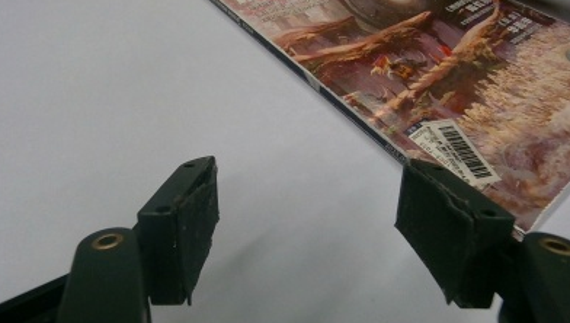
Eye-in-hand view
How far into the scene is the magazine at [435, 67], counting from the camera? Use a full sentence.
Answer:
The distance from the camera to the magazine at [435, 67] is 19.2 centimetres.
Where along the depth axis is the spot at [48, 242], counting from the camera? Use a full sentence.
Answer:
From the lens, the spot at [48, 242] is about 11.4 centimetres away.
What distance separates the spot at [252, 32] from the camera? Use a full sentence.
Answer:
From where the picture was taken, the spot at [252, 32] is about 20.3 centimetres away.
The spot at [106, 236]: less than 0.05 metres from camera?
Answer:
No.
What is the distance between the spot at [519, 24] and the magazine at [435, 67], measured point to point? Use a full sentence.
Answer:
The distance separating the spot at [519, 24] and the magazine at [435, 67] is roughly 9.5 centimetres.
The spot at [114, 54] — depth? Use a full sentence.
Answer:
The spot at [114, 54] has a depth from the camera of 18.3 centimetres.
